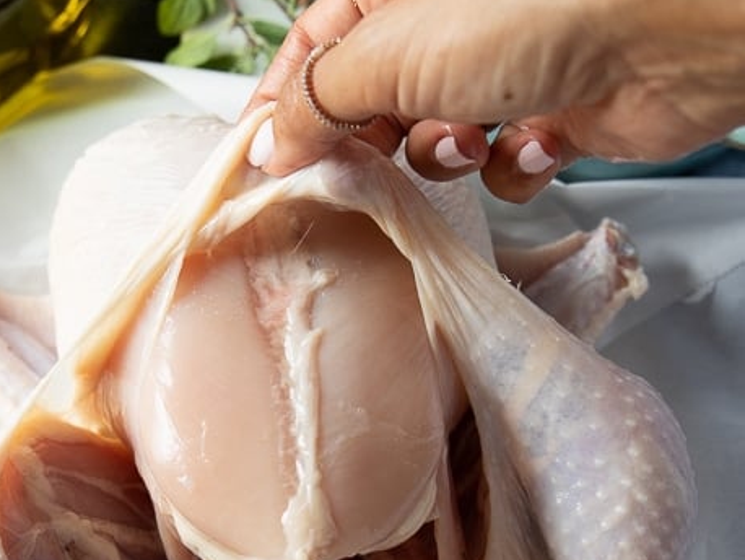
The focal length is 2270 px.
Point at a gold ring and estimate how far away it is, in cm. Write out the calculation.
Position in the image: (313, 95)
Edges: (311, 51), (344, 132)
Span in pixels = √((344 - 311)² + (132 - 51)²) = 87 px
True span ≈ 2.1 cm
Distance = focal length · true span / span in pixels = 2270 · 2.1 / 87 = 54.8 cm
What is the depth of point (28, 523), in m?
0.581
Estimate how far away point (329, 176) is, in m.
0.554
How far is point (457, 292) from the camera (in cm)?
56.8
